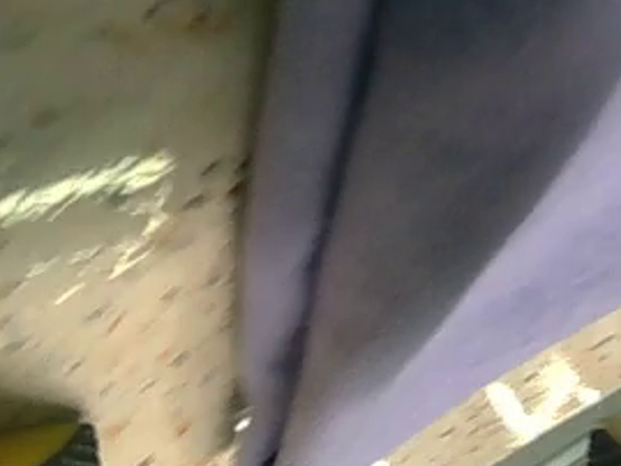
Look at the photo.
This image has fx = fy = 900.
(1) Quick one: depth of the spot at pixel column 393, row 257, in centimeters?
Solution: I'd estimate 8.2 centimeters.
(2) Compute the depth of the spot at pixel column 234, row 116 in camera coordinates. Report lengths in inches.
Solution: Looks like 2.9 inches.
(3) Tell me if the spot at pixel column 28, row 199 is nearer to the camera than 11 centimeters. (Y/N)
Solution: Y
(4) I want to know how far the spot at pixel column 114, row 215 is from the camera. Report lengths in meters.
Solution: Its depth is about 0.075 meters.
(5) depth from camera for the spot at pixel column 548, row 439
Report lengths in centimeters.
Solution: 21.2 centimeters or so.
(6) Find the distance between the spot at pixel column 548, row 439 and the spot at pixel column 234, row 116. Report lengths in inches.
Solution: The distance is about 6.3 inches.
